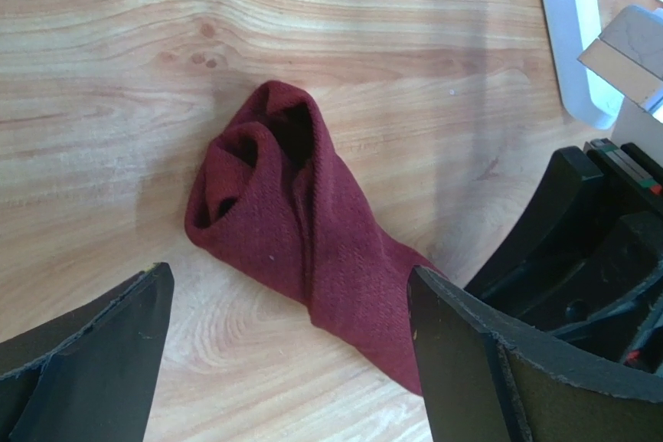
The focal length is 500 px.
Find the left/right offset of the cloth at pixel (279, 217) relative to the tips of the gripper. In centimeters, please.
Answer:
left by 0.4
What's the approach distance from the fingertips to the cloth at pixel (279, 217)? In centimeters, please. Just the number.
Answer:
3.5
